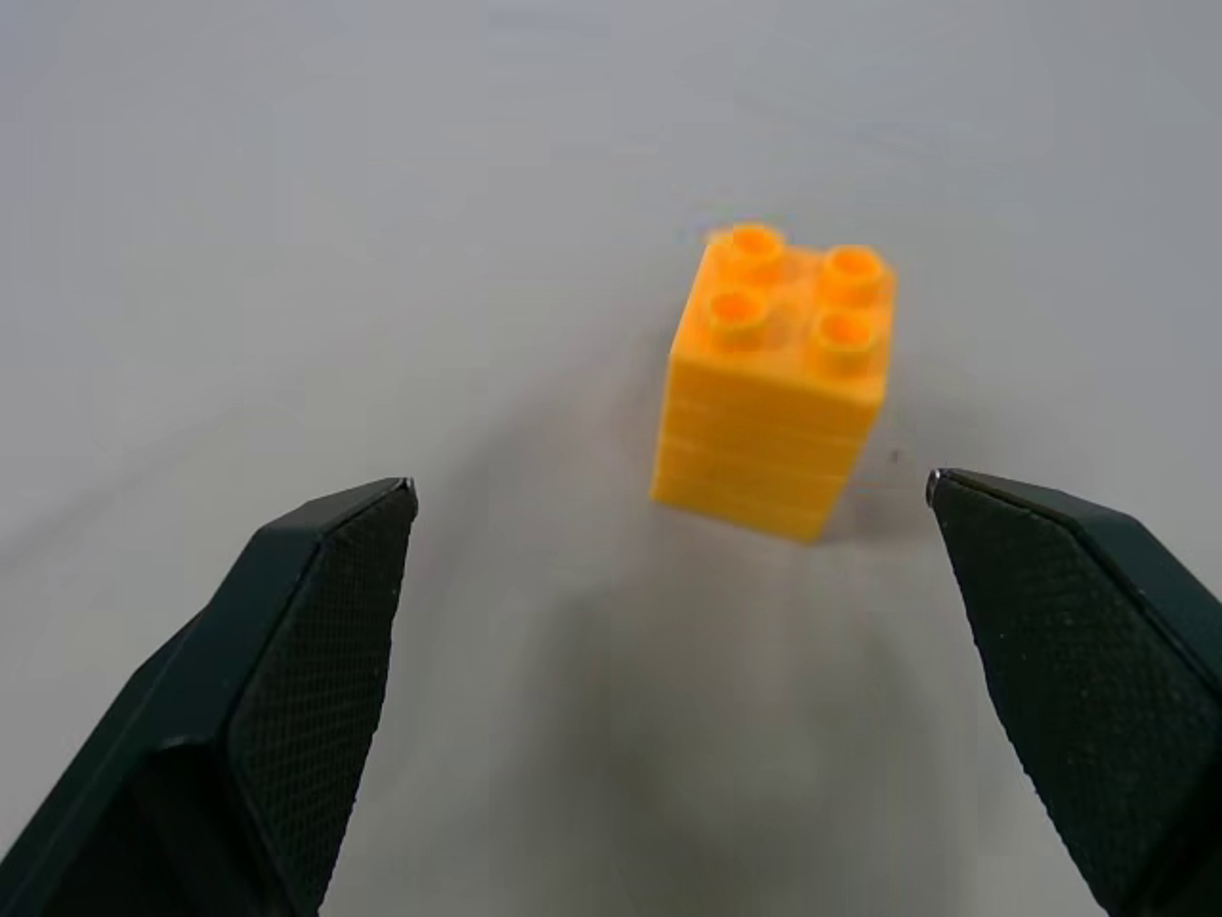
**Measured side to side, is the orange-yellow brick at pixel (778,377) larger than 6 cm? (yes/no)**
no

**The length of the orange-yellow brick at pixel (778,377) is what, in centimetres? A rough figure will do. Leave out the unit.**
5

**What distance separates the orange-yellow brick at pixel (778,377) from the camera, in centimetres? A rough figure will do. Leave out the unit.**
11

